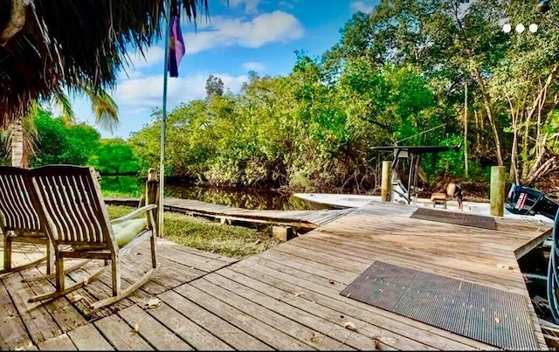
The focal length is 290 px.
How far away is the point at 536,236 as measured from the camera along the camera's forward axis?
3.59 m

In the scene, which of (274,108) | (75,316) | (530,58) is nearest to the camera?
(75,316)

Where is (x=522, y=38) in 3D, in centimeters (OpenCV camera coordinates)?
(762, -429, 902)

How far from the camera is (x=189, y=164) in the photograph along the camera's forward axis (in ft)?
56.3

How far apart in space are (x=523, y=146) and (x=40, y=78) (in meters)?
14.4

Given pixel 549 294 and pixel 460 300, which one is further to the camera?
pixel 549 294

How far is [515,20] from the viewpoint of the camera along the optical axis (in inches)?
355

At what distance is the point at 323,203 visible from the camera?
7723 millimetres

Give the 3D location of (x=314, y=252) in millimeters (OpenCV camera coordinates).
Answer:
(335, 747, 2799)

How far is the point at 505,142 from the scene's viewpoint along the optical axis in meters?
12.7

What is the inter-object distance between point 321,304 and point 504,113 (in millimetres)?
14539

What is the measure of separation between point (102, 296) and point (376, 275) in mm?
2012

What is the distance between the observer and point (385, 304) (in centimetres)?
177

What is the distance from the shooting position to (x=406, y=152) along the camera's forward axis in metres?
6.75

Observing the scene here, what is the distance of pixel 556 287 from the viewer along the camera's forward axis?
8.89 feet

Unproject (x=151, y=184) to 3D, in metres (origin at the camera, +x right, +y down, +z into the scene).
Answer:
(-1.78, 0.12, 4.00)

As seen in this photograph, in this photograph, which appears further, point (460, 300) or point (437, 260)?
point (437, 260)

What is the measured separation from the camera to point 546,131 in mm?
9500

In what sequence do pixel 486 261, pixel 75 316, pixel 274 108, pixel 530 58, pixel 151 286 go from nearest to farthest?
pixel 75 316, pixel 151 286, pixel 486 261, pixel 530 58, pixel 274 108

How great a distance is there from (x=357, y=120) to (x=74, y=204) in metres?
10.5

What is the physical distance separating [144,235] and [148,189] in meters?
1.82

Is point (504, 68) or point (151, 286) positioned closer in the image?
point (151, 286)

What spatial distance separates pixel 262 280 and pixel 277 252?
677mm
